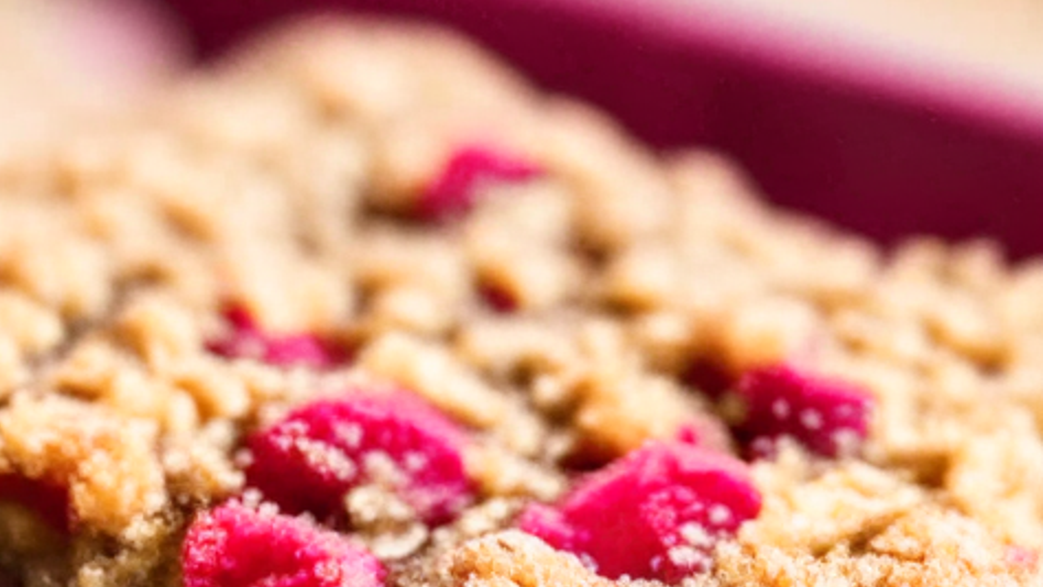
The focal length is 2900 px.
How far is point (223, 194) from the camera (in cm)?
19.3
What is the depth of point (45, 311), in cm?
17.8
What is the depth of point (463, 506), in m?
0.164
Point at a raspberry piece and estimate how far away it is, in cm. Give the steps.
Location: (650, 513)
Endpoints: (524, 530), (758, 491)
Size in the image = √((758 - 524)² + (530 - 491)²) = 237 px
True size ≈ 1.3 cm
Distance = focal length × true size / size in the image = 2900 × 1.3 / 237 = 15.9 cm
